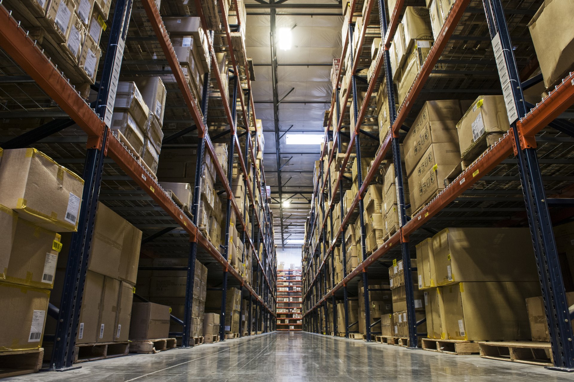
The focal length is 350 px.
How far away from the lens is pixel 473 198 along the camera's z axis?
13.1 ft

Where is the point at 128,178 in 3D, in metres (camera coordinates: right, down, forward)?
(-1.70, -0.13, 3.72)

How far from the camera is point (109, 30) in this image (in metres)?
4.13

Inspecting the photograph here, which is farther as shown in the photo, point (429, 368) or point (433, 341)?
point (433, 341)

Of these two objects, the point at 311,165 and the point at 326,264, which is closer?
the point at 326,264

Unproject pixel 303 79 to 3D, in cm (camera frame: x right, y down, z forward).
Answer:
(67, -444, 1380)

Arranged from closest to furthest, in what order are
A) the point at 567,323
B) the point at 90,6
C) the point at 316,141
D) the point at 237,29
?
the point at 567,323, the point at 90,6, the point at 237,29, the point at 316,141

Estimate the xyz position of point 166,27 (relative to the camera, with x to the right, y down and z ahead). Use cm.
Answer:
(-169, -229, 487)

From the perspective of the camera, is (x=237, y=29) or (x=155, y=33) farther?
(x=237, y=29)

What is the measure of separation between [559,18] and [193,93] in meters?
4.33

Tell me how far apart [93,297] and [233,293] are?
19.0 feet

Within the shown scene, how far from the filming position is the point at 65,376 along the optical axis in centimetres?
200

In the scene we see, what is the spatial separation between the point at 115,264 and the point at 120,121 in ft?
4.51

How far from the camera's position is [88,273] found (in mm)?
2961

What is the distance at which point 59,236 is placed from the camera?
2350 mm

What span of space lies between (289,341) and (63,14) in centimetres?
656

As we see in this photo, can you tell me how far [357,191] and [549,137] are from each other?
16.4 ft

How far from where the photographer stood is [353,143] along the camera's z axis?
7.90 metres

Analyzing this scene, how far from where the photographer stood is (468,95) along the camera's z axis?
4.86 meters

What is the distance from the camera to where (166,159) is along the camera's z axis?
5.83m

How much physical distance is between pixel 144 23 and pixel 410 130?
3696 mm

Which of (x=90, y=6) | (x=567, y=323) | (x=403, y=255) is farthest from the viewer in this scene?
(x=403, y=255)

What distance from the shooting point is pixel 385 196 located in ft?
19.5
